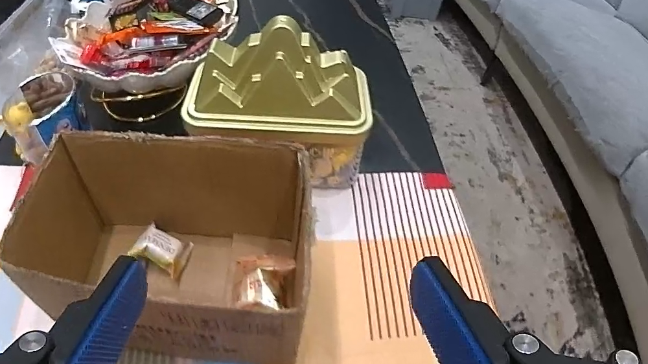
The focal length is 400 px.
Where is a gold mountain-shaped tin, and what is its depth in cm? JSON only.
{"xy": [280, 84], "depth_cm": 40.3}
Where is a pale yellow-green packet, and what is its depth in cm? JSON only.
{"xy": [161, 252], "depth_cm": 38.0}
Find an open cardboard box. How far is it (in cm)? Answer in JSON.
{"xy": [208, 333], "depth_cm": 26.5}
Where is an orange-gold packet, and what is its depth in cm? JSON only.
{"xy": [263, 280], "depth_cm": 34.3}
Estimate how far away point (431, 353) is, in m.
0.339
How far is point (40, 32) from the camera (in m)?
0.550
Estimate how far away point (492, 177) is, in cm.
101.2
